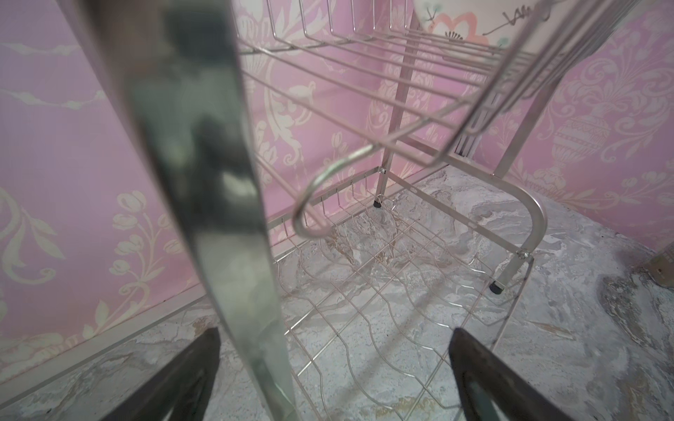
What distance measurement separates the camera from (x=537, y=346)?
0.296 meters

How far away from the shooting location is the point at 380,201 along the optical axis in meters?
0.463

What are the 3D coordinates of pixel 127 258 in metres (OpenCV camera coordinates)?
(-0.233, 0.054, 0.266)

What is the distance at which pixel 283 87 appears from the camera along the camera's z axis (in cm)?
27.5

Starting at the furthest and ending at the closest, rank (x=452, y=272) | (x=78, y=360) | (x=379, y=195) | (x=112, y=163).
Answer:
1. (x=379, y=195)
2. (x=452, y=272)
3. (x=78, y=360)
4. (x=112, y=163)

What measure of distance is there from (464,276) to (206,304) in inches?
14.67

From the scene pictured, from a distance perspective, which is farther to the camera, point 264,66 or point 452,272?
point 452,272

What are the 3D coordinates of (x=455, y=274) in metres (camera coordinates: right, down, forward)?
(0.188, 0.099, 0.367)

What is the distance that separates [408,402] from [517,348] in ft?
0.521

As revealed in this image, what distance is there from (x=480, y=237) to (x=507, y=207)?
13.1cm

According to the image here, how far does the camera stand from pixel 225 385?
0.248 metres

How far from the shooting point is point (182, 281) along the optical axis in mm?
327

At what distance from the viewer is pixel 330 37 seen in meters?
0.278

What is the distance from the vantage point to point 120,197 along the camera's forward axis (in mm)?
232

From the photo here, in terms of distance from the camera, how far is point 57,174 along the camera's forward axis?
0.195 m

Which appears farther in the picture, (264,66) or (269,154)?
(269,154)

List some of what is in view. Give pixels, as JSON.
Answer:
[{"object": "flat frame bar", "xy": [204, 164]}]

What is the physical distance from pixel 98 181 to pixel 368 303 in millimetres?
317
